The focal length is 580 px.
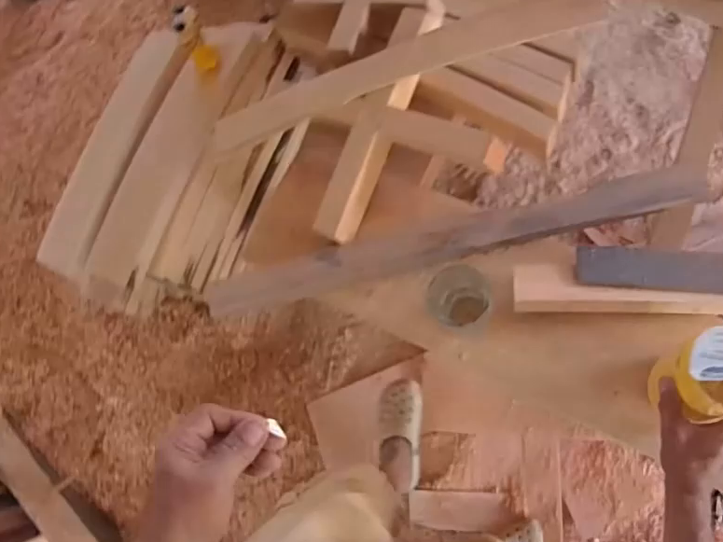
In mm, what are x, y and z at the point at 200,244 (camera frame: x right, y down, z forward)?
(-434, -77, 1513)

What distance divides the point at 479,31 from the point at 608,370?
1.569ft

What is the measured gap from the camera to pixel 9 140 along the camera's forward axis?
197.9 cm

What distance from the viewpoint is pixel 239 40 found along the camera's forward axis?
1374 millimetres

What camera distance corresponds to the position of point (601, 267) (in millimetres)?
661

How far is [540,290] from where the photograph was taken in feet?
2.216

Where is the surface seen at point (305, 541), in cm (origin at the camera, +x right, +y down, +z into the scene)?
(-7.2, 32.5, 64.1)

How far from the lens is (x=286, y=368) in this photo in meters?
1.584

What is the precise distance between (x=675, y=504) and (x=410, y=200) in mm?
511

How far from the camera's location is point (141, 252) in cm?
130.2

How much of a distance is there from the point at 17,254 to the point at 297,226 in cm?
162.8

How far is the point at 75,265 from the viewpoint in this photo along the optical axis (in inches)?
53.03

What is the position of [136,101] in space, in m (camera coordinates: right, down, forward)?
(-0.590, -0.454, 1.384)

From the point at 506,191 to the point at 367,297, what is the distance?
36.77 inches

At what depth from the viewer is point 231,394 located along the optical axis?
165.3 cm

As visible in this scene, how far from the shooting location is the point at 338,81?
75.2 centimetres
